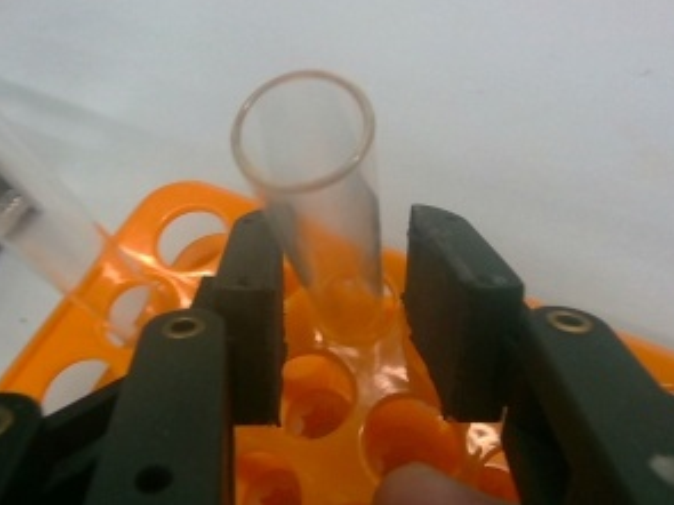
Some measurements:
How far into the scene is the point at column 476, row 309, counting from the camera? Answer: 7.5 centimeters
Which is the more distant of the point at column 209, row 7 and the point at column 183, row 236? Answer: the point at column 209, row 7
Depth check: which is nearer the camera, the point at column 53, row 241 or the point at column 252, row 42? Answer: the point at column 53, row 241
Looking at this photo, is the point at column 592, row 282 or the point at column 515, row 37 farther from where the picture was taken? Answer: the point at column 515, row 37
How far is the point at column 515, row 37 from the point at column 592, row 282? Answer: 12.5 centimeters
